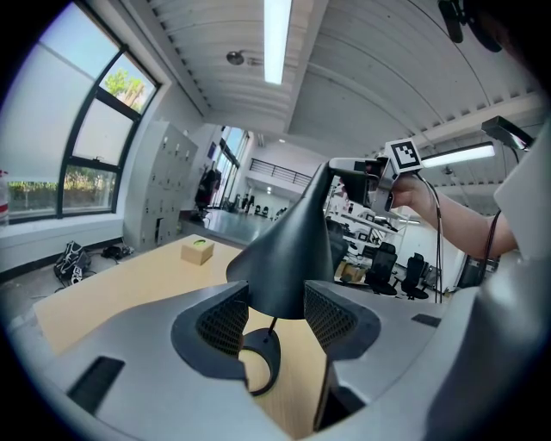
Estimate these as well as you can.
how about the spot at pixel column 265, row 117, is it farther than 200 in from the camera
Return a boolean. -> false
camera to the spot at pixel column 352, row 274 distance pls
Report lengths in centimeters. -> 229.0 cm
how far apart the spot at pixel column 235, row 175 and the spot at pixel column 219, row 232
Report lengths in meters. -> 2.885 m
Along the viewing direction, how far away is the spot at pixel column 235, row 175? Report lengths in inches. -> 187.9 in
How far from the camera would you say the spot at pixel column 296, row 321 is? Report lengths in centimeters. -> 40.7 cm
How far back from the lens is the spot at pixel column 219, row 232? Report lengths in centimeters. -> 273.2 cm
